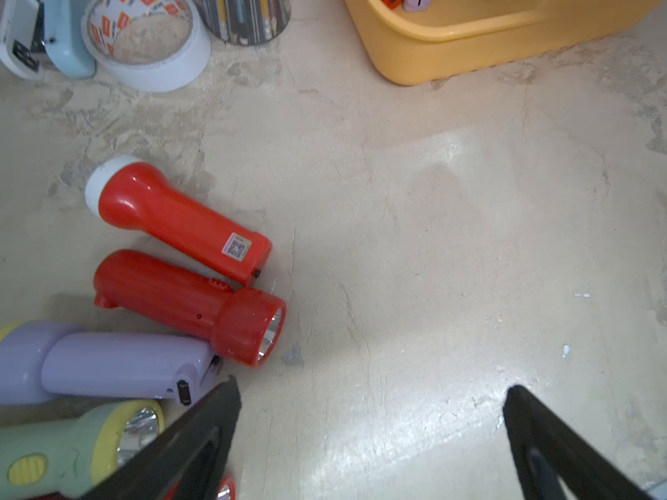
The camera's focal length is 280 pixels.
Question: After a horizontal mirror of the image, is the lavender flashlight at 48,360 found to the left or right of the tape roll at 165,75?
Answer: right

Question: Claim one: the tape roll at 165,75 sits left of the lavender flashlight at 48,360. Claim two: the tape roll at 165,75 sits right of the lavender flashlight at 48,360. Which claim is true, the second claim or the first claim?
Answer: the second claim

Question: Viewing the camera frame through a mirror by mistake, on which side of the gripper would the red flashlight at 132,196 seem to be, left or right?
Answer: right

